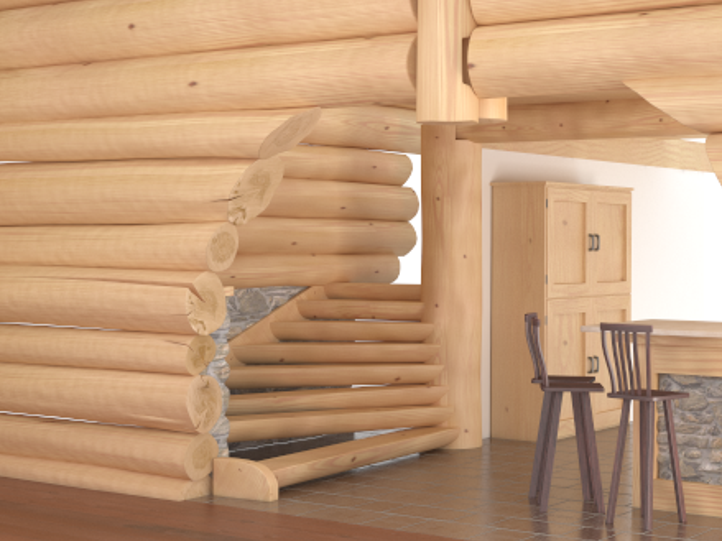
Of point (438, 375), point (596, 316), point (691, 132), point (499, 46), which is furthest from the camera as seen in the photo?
point (596, 316)

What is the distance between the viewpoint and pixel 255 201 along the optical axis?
1048cm

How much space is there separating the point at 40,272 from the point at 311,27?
10.2 ft

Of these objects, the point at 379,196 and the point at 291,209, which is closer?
the point at 291,209

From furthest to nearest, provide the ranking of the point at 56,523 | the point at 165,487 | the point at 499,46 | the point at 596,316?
the point at 596,316
the point at 165,487
the point at 56,523
the point at 499,46

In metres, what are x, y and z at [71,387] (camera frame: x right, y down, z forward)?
(-2.17, 0.88, 11.03)

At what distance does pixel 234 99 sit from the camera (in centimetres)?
1013

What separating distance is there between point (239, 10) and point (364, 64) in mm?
1159

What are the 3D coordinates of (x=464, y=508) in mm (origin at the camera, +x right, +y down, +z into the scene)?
(717, 1647, 10083)

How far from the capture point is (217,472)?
10.6m

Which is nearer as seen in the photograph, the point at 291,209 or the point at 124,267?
the point at 124,267

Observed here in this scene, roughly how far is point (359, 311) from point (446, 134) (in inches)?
71.0

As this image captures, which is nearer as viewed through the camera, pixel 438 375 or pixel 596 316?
pixel 438 375

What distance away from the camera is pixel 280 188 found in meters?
13.1

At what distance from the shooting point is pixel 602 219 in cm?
1437

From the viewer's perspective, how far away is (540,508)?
9973 millimetres

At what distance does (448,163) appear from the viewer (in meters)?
13.0

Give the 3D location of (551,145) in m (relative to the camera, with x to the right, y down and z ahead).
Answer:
(1.93, -1.26, 14.66)

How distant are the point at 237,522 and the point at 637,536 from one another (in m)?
2.59

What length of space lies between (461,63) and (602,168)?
6.89 metres

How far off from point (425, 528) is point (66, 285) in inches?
135

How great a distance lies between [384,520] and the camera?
9.67 m

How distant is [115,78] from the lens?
1075 centimetres
